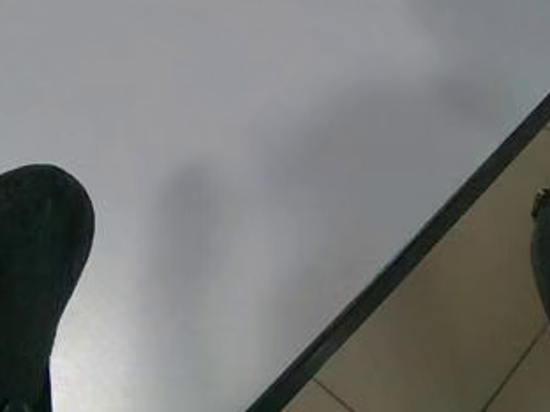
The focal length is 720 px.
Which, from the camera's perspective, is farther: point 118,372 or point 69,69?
point 69,69

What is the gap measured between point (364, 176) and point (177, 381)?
0.075 m

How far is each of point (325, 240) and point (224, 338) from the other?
0.037 m

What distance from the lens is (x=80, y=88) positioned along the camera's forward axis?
0.224 meters

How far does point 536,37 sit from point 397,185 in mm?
77

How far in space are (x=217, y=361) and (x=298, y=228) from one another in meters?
0.042

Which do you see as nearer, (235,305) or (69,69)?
(235,305)

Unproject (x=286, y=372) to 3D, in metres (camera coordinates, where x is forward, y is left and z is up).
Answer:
(0.171, -0.003, -0.039)

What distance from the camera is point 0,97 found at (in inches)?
8.82

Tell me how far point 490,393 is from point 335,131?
0.760m

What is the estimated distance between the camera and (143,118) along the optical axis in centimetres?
21.5

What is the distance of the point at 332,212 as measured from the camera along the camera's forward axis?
19.5 centimetres

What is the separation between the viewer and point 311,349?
0.174 metres

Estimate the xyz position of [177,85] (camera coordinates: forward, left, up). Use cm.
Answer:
(22.3, 3.1, 3.8)

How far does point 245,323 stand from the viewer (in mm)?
178

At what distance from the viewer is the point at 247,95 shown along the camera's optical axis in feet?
0.719

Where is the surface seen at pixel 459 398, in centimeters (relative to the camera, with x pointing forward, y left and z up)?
(88.9, -22.0, -23.0)

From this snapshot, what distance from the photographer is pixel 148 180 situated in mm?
202

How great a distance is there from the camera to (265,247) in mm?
190

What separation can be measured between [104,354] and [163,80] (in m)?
0.090

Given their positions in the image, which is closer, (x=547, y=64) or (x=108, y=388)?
(x=108, y=388)
